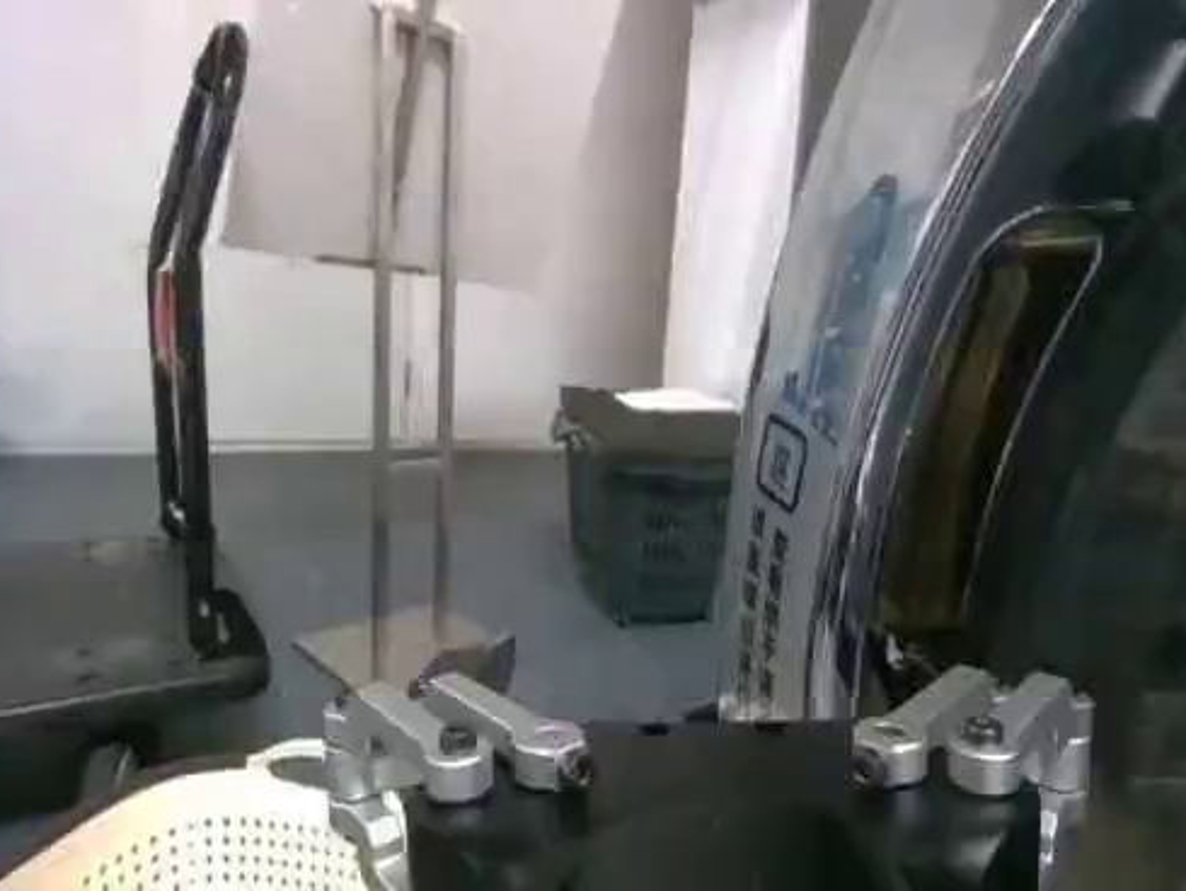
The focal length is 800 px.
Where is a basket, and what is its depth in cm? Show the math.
Location: (647, 463)
Edge pixels: (622, 623), (648, 412)
Size in the image = √((648 - 622)² + (623 - 412)²) = 213 px
True size ≈ 40.9 cm
Depth = focal length × true size / size in the image = 800 × 40.9 / 213 = 153.6 cm
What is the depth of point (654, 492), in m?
1.475
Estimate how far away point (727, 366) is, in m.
1.756
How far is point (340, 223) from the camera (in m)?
1.236
